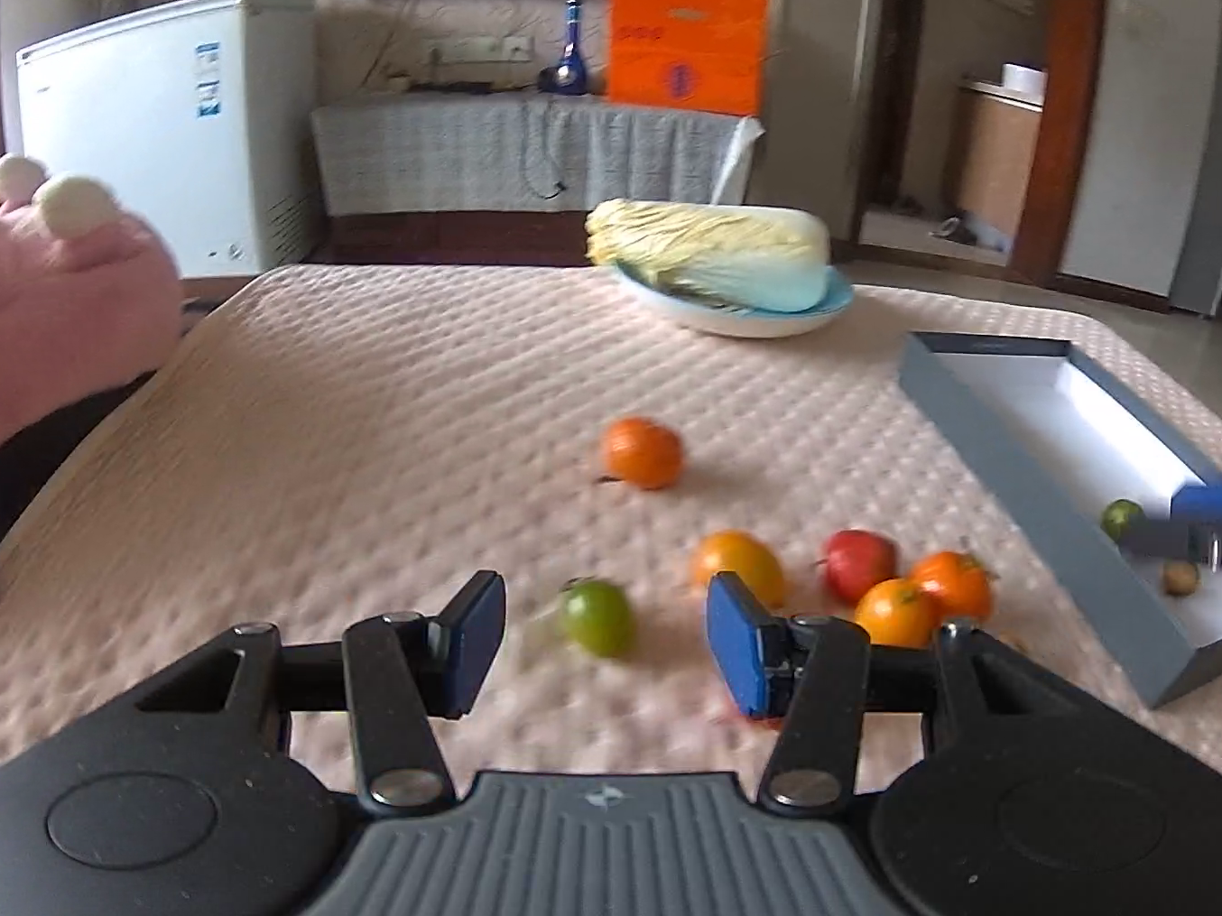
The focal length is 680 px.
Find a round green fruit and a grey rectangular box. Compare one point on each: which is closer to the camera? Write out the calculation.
Round green fruit: pixel (600, 614), depth ≈ 24.3 cm
Grey rectangular box: pixel (1051, 513), depth ≈ 29.2 cm
Compare the depths: 24.3 < 29.2
Closer to the camera: round green fruit
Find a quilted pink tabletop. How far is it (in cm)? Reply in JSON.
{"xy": [356, 441], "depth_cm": 35.9}
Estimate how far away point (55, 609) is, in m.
0.225
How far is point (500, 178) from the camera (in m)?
1.750
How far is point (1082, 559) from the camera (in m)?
0.267
